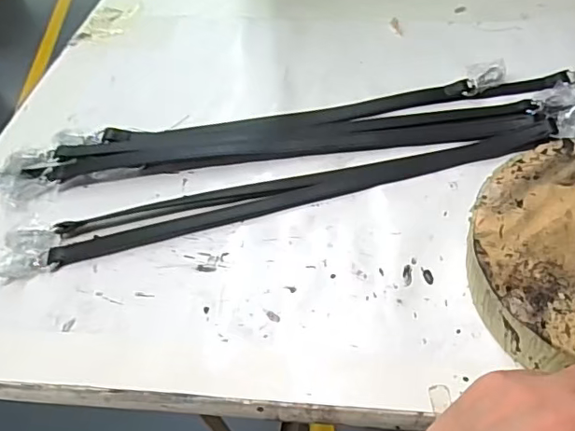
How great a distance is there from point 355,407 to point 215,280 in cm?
15.6

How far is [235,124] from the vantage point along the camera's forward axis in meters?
0.57

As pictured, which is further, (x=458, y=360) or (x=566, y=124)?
(x=566, y=124)

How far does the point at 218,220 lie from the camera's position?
49.5 centimetres

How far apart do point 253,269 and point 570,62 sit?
0.39 meters

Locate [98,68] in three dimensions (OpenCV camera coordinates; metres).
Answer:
(-0.208, -0.167, 0.657)

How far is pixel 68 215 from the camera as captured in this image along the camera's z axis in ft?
1.71

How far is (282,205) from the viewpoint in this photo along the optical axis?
0.49 metres

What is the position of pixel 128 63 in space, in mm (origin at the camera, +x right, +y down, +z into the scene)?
(-177, -174, 660)

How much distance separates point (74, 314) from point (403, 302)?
0.26 metres

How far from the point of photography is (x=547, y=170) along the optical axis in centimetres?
39.4

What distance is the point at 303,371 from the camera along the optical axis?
0.39 metres

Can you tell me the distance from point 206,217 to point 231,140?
0.10 metres

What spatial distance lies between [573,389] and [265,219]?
12.18 inches

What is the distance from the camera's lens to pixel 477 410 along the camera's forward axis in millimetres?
235

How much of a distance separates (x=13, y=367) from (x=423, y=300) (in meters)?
0.31

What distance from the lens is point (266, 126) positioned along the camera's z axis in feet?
1.85

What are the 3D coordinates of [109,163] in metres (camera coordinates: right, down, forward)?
(-0.162, -0.049, 0.544)

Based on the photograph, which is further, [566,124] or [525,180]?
[566,124]

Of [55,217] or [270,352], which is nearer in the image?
[270,352]

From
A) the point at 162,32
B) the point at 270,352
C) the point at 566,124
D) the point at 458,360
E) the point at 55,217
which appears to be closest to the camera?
the point at 458,360

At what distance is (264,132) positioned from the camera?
55.9 cm

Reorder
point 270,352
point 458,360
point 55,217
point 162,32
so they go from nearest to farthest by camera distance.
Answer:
point 458,360 < point 270,352 < point 55,217 < point 162,32
